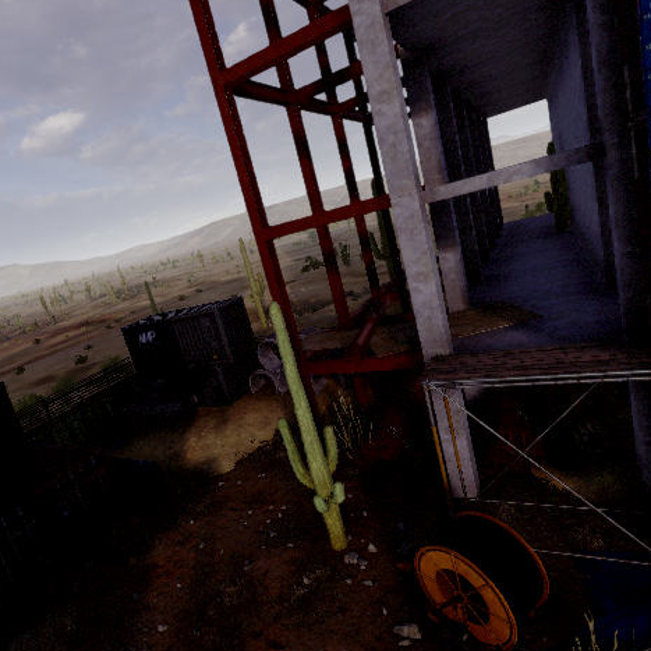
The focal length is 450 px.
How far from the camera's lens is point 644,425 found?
390 inches

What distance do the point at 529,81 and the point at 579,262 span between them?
11.4 meters

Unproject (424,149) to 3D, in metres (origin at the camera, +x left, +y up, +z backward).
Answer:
(-2.83, 5.17, -13.52)

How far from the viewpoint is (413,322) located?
46.6 ft

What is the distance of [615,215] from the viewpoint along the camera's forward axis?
895 cm

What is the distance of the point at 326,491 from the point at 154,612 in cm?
504

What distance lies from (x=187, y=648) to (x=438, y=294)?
31.0 ft

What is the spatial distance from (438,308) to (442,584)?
5.64 metres

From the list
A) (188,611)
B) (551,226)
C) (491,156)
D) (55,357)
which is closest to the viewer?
(188,611)

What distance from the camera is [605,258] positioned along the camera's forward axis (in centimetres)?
1302

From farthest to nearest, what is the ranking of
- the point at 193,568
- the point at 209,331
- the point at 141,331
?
the point at 141,331, the point at 209,331, the point at 193,568

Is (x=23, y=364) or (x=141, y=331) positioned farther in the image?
(x=23, y=364)

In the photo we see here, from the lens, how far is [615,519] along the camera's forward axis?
1039cm

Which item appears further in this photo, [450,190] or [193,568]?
[193,568]

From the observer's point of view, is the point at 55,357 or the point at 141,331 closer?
the point at 141,331

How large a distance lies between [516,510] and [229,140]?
11.6 metres

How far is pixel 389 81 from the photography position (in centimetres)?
961

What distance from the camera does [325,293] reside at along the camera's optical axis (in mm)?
62765

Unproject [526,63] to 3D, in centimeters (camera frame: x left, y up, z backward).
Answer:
(-788, 1047, -1879)

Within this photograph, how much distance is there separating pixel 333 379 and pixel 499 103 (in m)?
20.1

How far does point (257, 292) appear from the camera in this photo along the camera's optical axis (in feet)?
149

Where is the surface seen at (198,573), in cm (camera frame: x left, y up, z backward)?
(332, -641, -1122)

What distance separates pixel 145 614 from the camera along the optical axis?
10250mm
